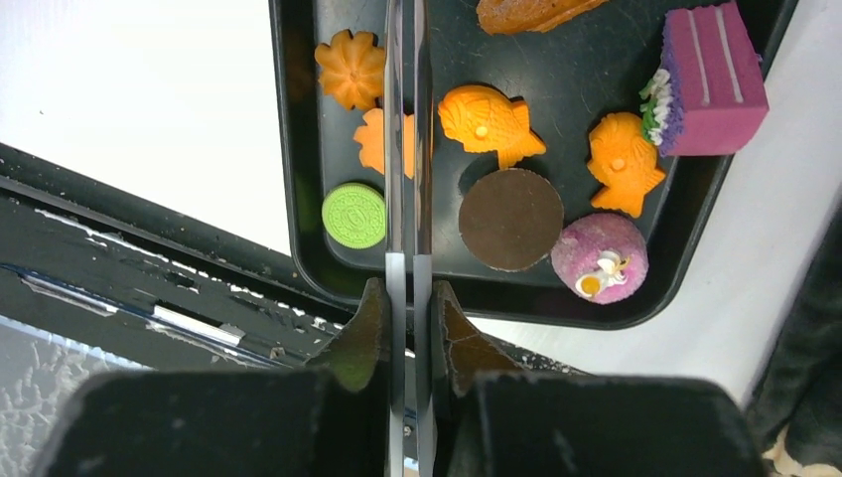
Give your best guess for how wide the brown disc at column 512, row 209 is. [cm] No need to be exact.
Maybe 6 cm.

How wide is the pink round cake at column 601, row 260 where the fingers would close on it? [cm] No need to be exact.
I'd estimate 5 cm.

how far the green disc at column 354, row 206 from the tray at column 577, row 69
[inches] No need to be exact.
I'd say 6 in.

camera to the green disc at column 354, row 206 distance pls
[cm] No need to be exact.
The depth is 27 cm.

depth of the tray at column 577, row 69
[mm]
The tray at column 577, row 69 sits about 230 mm away.

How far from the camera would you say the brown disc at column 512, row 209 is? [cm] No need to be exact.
I'd estimate 24 cm.

